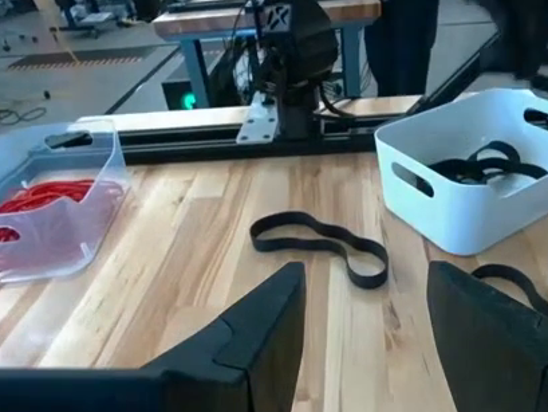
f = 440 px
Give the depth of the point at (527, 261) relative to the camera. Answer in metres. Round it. 0.35 m
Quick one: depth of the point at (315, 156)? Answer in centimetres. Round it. 57 cm
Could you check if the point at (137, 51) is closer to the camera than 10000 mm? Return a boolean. true
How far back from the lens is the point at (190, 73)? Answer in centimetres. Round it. 162 cm
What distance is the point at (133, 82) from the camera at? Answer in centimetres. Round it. 376 cm
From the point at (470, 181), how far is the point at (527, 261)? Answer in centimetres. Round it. 11 cm
